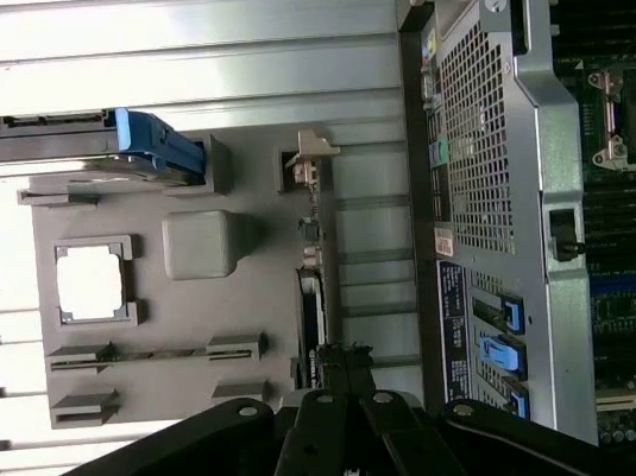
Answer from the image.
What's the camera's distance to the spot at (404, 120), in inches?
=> Estimated at 12.8 inches.
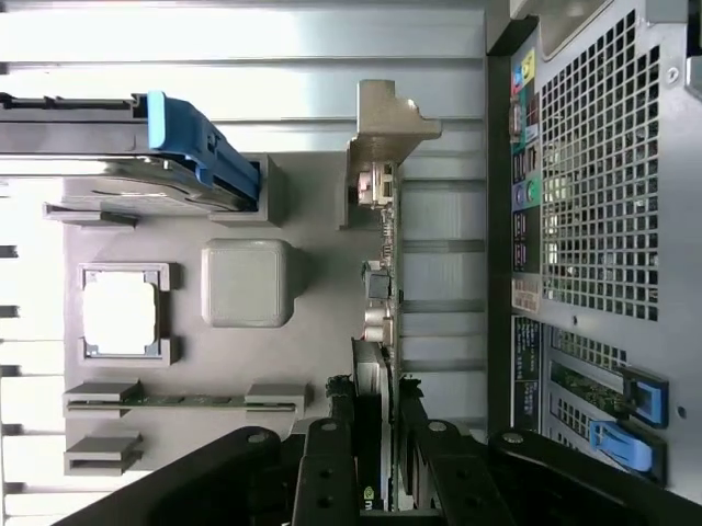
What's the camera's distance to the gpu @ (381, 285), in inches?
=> Estimated at 6.0 inches.
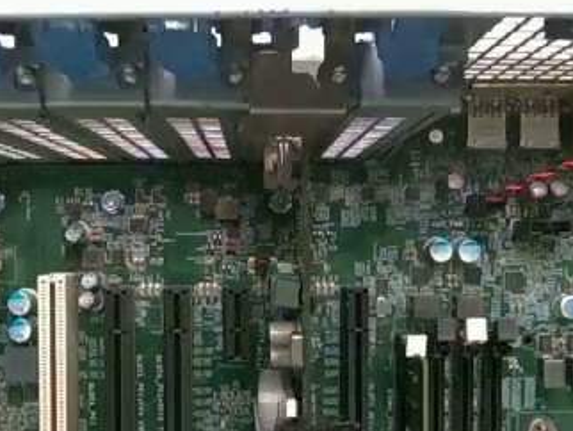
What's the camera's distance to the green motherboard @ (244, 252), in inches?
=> Estimated at 9.7 inches.
